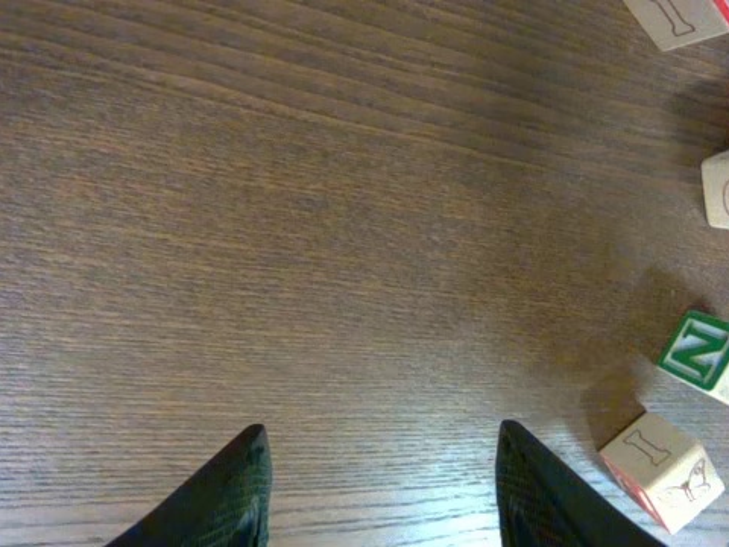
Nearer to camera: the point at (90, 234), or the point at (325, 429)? the point at (90, 234)
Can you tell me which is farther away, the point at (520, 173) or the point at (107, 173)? the point at (520, 173)
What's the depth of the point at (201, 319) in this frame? 172 mm
